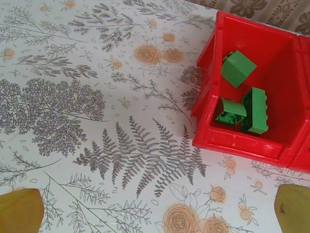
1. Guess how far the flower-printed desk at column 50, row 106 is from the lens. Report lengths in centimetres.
29.1 cm
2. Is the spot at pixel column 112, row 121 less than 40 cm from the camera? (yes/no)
yes
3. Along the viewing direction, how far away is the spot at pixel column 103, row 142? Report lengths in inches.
11.2 in
